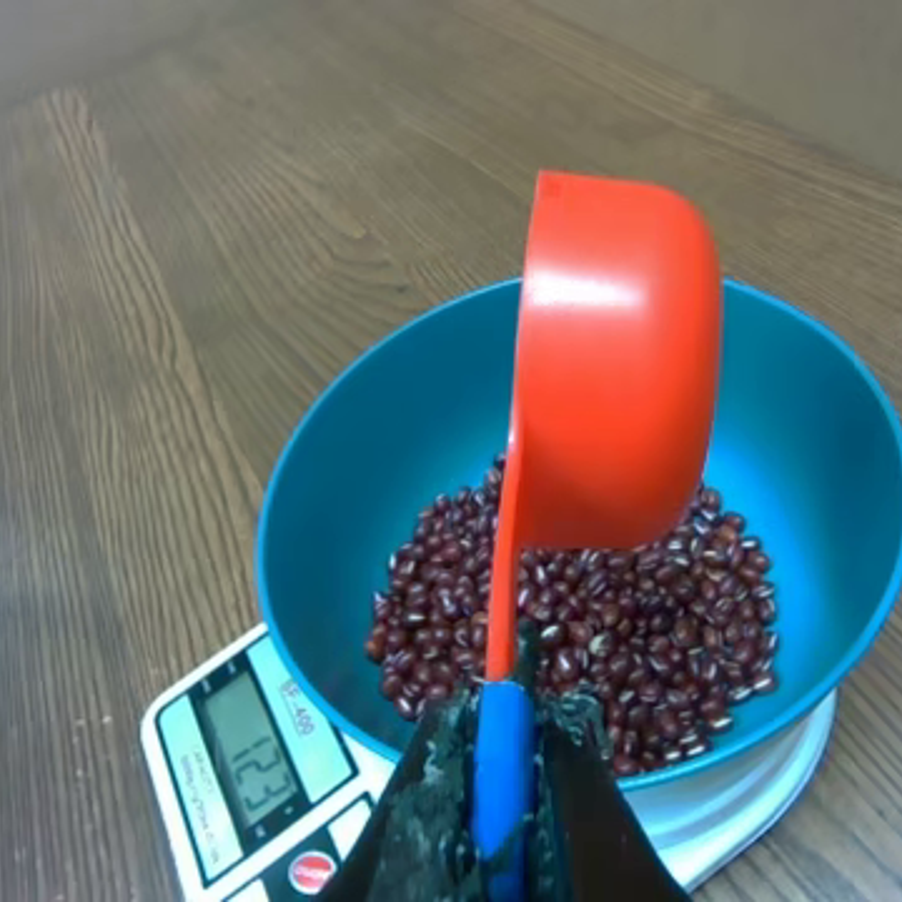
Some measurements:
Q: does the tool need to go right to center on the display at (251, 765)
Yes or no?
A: No.
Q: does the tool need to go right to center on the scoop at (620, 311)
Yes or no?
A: Yes.
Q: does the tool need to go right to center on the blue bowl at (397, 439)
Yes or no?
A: No.
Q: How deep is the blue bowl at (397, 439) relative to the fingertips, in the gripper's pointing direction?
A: Around 17.6 cm.
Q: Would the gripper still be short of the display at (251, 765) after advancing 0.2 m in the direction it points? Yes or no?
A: No.
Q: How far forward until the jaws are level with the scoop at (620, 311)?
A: Around 3.5 cm.
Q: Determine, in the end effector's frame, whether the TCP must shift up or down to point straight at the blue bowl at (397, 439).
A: Down.
